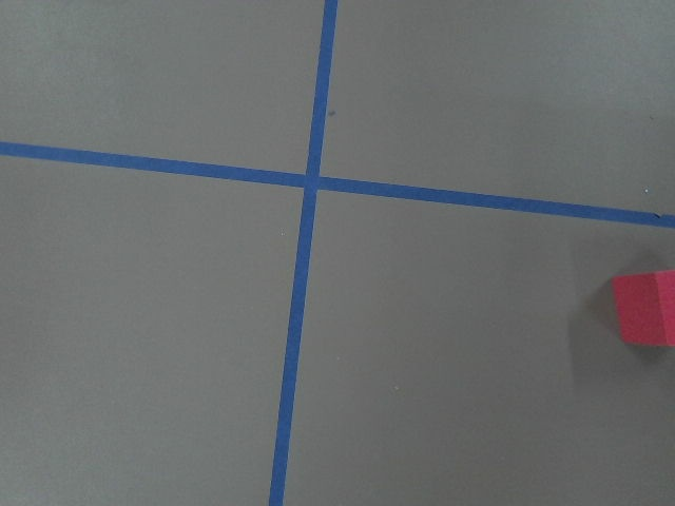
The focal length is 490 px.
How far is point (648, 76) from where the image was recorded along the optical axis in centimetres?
38.4

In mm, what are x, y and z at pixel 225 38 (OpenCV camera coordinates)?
(-87, -169, 381)

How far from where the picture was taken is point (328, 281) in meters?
0.368

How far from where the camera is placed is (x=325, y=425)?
0.360 metres

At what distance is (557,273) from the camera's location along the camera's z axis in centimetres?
37.2

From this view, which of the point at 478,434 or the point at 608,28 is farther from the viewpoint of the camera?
the point at 608,28

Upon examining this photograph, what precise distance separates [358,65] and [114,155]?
0.653 feet

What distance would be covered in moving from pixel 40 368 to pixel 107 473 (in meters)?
0.091

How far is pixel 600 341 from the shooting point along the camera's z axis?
36.8cm

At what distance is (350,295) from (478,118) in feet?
0.555

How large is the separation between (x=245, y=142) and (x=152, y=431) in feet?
0.739

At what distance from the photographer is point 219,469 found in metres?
0.356

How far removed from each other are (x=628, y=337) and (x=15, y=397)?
454mm

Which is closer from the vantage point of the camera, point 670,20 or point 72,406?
point 72,406

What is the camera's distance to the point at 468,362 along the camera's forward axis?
1.199 ft

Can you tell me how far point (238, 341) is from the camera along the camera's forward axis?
36.3 centimetres

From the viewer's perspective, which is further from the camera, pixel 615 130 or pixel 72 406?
pixel 615 130

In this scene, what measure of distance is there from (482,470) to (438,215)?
19.2 cm

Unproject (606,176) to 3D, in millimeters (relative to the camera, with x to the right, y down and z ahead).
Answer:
(208, -61, 378)

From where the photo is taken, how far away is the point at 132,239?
1.206 ft

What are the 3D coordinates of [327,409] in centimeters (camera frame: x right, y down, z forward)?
(-0.7, 11.4, 36.1)
